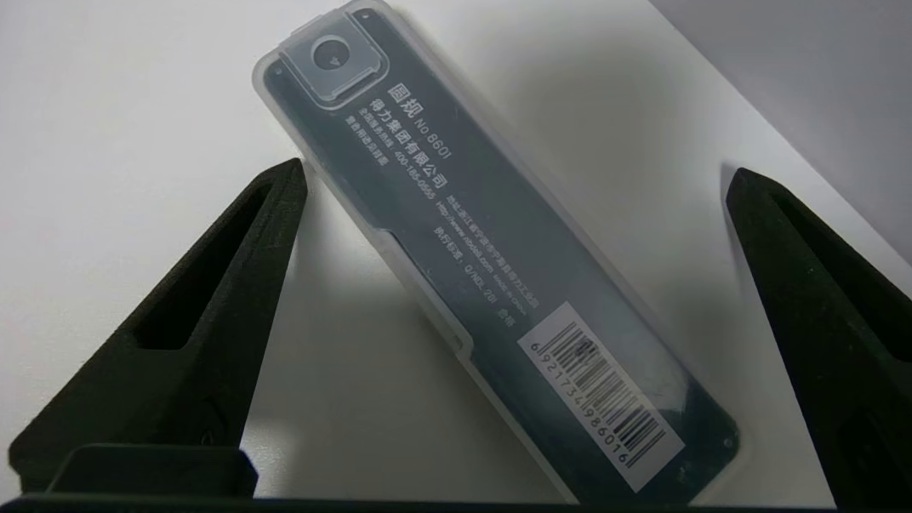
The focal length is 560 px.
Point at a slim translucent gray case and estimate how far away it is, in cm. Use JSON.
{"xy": [624, 429], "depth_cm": 9.7}
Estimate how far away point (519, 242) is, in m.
0.107
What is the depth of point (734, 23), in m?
0.138
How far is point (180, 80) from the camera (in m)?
0.140
